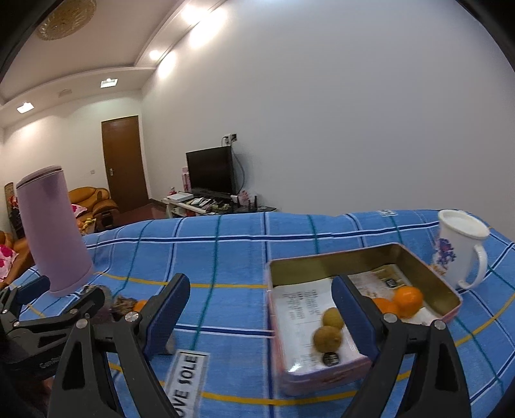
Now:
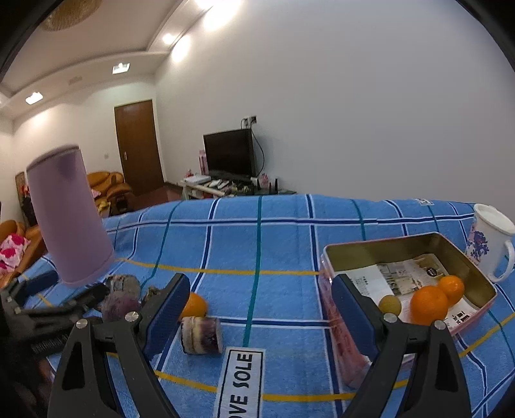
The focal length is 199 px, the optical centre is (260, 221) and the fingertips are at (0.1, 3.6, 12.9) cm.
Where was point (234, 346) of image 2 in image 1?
[183, 349]
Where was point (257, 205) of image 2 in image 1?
[217, 223]
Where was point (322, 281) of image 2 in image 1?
[267, 294]
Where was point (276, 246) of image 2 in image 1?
[231, 261]
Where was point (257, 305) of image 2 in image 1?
[208, 314]
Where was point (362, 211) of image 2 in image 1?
[317, 226]
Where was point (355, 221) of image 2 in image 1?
[309, 236]
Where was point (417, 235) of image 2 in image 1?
[375, 246]
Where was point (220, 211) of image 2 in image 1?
[184, 229]
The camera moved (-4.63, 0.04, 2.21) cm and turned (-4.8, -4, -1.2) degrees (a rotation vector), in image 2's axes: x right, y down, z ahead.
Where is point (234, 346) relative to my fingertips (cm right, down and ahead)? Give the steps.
Match in image 1: (183, 349)
Lens distortion: too large to triangulate
Depth by eye: about 15.7 cm
Right of the camera: about -2.4 cm
Down from the camera: about 11.6 cm
From the fingertips = (right, down, depth) - fingertips = (-2.4, 11.6, 15.7) - (0.1, 3.6, 12.9) = (-2.5, 8.0, 2.8) cm
Between the fingers? no
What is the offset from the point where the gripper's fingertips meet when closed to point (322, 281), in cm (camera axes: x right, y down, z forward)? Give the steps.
Match in image 1: (267, 294)
Lens distortion: too large to triangulate
Depth by eye: about 20.7 cm
Right of the camera: about 7.0 cm
Down from the camera: about 6.6 cm
From the fingertips = (right, down, depth) - fingertips = (7.0, 6.6, 20.7) - (0.1, 3.6, 12.9) = (6.9, 3.0, 7.8) cm
Between the fingers? no
